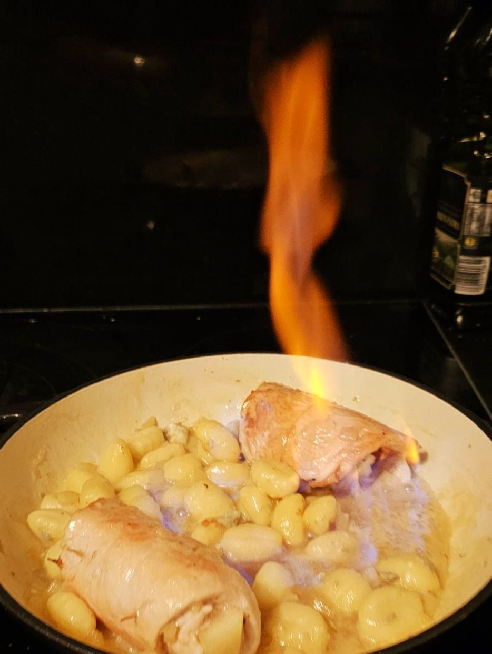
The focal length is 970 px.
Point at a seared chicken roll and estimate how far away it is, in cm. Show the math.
Position in the image: (311, 434)
Opposite edges: (242, 418), (413, 462)
Apparent size = √((413 - 242)² + (462 - 418)²) = 177 px
Physical size ≈ 8.5 cm
Depth = focal length × physical size / apparent size = 970 × 8.5 / 177 = 46.6 cm
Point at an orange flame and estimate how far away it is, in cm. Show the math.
Position in the image: (299, 206)
Opposite edges: (297, 57), (313, 392)
Apparent size = √((313 - 297)² + (392 - 57)²) = 335 px
Physical size ≈ 21.1 cm
Depth = focal length × physical size / apparent size = 970 × 21.1 / 335 = 61.1 cm
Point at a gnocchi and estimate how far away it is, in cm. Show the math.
Position in the image: (389, 615)
Opposite edges: (358, 632), (420, 598)
Apparent size = √((420 - 358)² + (632 - 598)²) = 71 px
Physical size ≈ 2.9 cm
Depth = focal length × physical size / apparent size = 970 × 2.9 / 71 = 39.6 cm
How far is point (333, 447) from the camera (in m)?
0.458
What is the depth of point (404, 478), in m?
0.472
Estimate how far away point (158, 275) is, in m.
0.637
